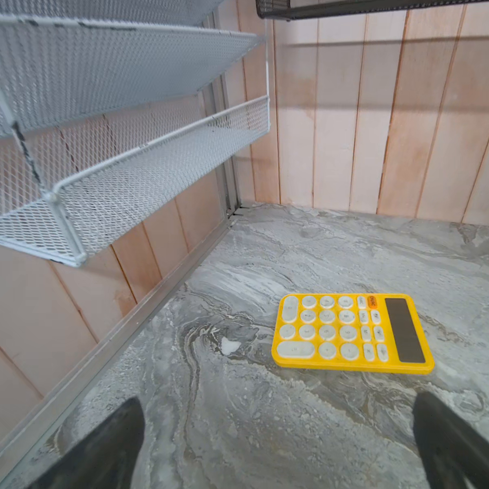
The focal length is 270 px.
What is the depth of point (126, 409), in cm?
8.4
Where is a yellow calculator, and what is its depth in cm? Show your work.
Position in the image: (336, 331)
Edge pixels: (275, 328), (424, 334)
Size in pixels = √((424 − 275)² + (334 − 328)²) = 149 px
Real size ≈ 13.7 cm
Distance = focal length × real size ÷ size in pixels = 270 × 13.7 ÷ 149 = 24.8 cm
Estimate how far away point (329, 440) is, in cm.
20.2
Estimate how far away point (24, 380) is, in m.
0.253
